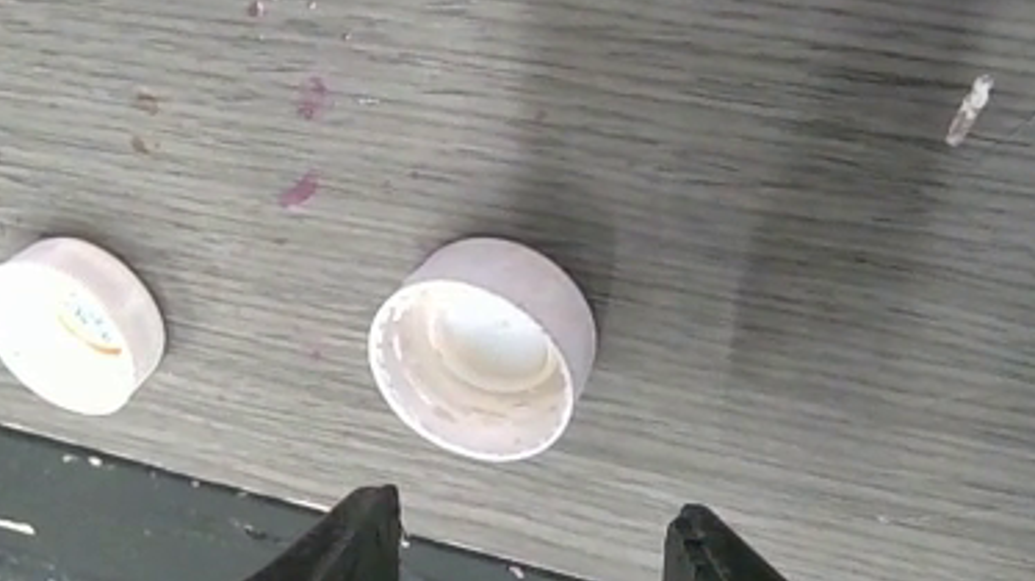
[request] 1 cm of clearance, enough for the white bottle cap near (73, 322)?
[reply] nope
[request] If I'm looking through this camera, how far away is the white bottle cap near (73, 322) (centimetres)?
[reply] 18.2 cm
